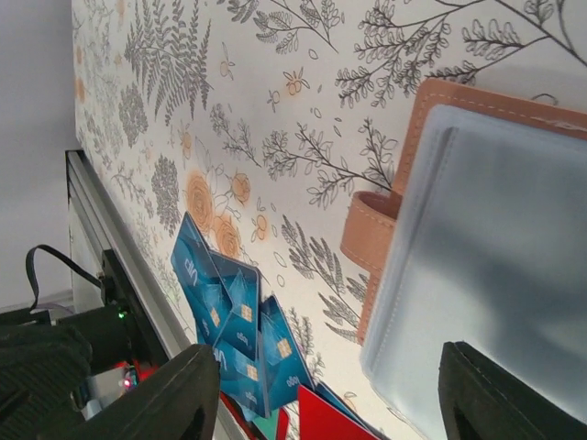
**The gripper needs to line up with the flowered table cloth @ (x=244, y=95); what side-to-side move does that take (m)?**
0.048 left

**What's the distance to the flowered table cloth from the camera position (m)? Leave out the unit.**
0.203

**Point the gripper at the flowered table cloth: going by the camera picture, up or down?**
up

